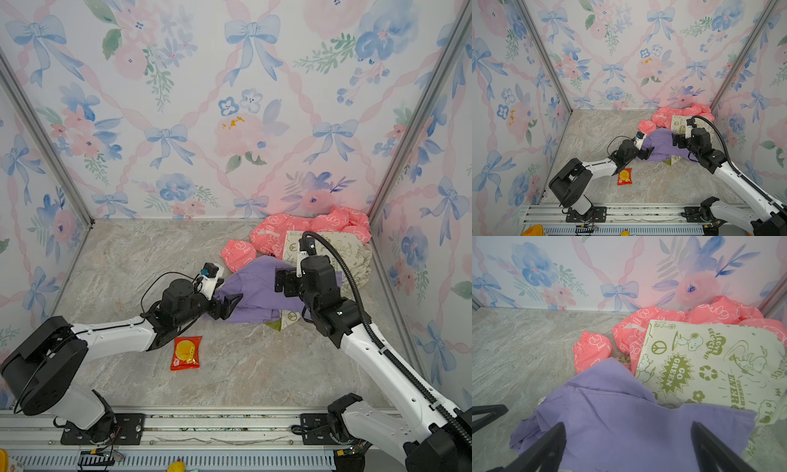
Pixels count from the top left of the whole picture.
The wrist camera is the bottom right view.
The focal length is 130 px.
**Give the straight-line distance between the cloth at x=623, y=409 and the tool tip. (in centimetres) Round it. Just the number.**
12

